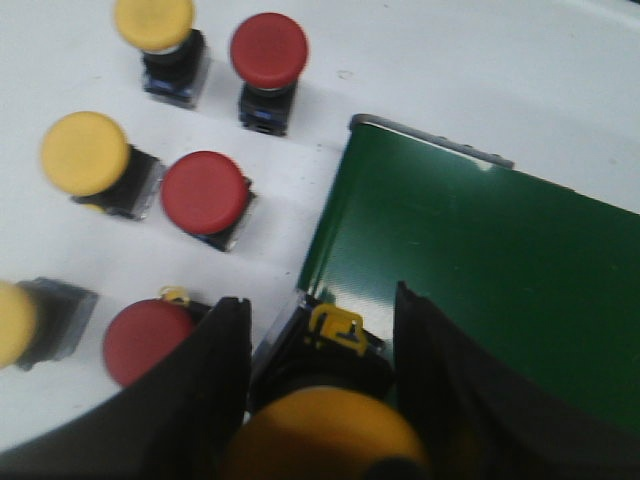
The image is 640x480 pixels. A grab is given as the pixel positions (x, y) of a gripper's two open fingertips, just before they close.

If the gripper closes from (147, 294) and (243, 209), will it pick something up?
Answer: No

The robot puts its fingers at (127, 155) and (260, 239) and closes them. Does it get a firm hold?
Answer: No

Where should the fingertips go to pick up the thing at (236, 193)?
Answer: [[161, 241], [261, 168]]

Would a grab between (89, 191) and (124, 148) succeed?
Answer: No

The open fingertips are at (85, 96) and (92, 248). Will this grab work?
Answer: Yes

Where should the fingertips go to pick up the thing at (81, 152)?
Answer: [[65, 217], [147, 123]]

